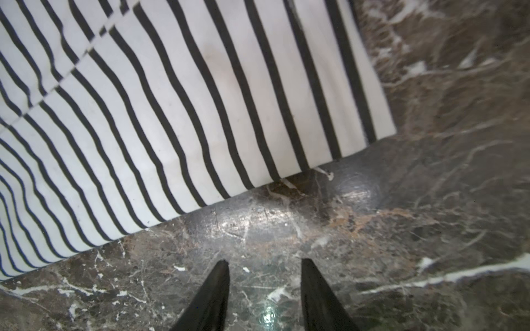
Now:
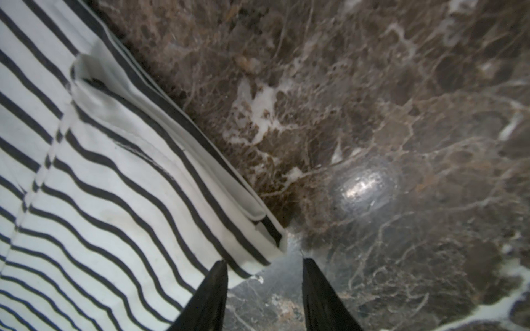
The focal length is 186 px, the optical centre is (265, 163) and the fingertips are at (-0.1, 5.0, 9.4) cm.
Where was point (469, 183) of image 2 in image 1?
out of view
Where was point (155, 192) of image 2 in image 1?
[271, 40]
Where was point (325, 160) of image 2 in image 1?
[455, 62]
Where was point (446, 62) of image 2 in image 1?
out of view
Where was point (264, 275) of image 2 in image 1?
[336, 172]
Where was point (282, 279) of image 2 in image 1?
[352, 182]
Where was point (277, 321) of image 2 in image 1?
[326, 225]
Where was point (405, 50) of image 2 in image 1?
out of view
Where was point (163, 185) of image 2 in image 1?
[285, 33]
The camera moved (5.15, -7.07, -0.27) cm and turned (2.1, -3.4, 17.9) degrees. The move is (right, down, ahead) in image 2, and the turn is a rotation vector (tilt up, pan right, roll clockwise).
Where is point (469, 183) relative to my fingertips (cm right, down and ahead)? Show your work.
Same point in image 1: out of view, so can't triangulate
Depth by eye ≈ 8.7 cm
Right of the camera = (x - centre x) · depth / focal length = (469 - 265) · 8.7 / 186 = 9.5 cm
Down from the camera = (y - centre y) · depth / focal length = (183 - 163) · 8.7 / 186 = 0.9 cm
From the fingertips = (right, down, depth) - fingertips = (9.5, 0.9, 8.7) - (-0.1, 5.0, 9.4) = (9.6, -4.1, -0.7) cm
Between the fingers? no
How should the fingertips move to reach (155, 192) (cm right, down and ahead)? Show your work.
Same point in image 1: (271, 40)
Lens distortion: small
Corrected for the turn = (271, 40) rotated by (-2.1, 3.4, -17.9) degrees = (245, 52)
Shift in y = 52 - 192 = -140 px
Pixels from centre = 52 - 163 = -111 px
Depth = (focal length · move down - pixels from centre · move ahead) / shift = (186 · (-7.07) - (-111) · (-0.27)) / (-140) = (-1315.02 - 29.97) / (-140) = -1344.99 / (-140) = 9.6 cm
Right of the camera = (x - centre x) · depth / focal length = (155 - 265) · 9.6 / 186 = -5.7 cm
Down from the camera = (y - centre y) · depth / focal length = (192 - 163) · 9.6 / 186 = 1.5 cm
From the fingertips = (right, down, depth) - fingertips = (-5.7, 1.5, 9.6) - (-0.1, 5.0, 9.4) = (-5.6, -3.5, 0.2) cm
Between the fingers? no
